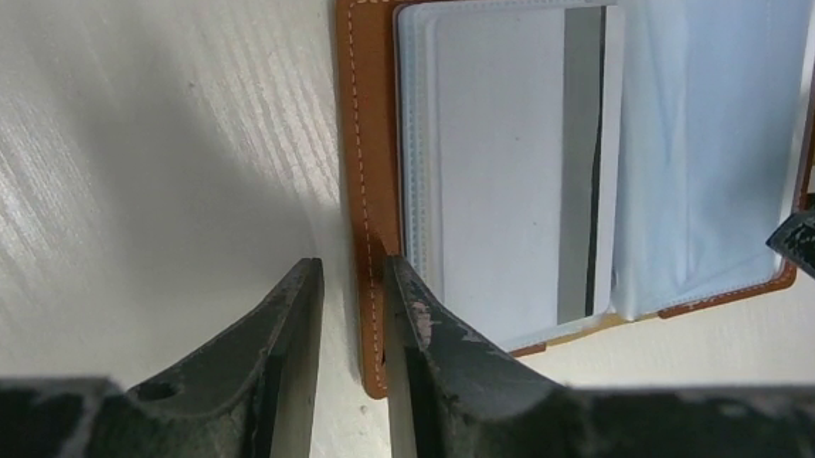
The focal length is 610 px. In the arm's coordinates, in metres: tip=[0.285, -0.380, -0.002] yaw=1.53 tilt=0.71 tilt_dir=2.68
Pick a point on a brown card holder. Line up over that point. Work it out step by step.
Brown card holder: pixel (369, 3)
Where the gripper would land: (347, 266)
Gap right in the image ≈ 0.006 m
Gap up in the image ≈ 0.061 m
Image right, in the arm's axes = (cos(yaw), sin(yaw)) = (cos(1.53), sin(1.53)) = (0.041, 0.999)
Image up, in the arm's axes = (-sin(yaw), cos(yaw)) = (-0.999, 0.041)
Move = gap right × image right + gap up × image up = 0.006 × (0.041, 0.999) + 0.061 × (-0.999, 0.041) = (-0.061, 0.008) m
Target = tip + move = (0.285, -0.380) + (-0.061, 0.008) = (0.224, -0.372) m
Length of the move = √((-0.061)² + 0.008²) = 0.062 m
Lined up to begin with (within 0.02 m)? 0.062 ≥ 0.02, so no
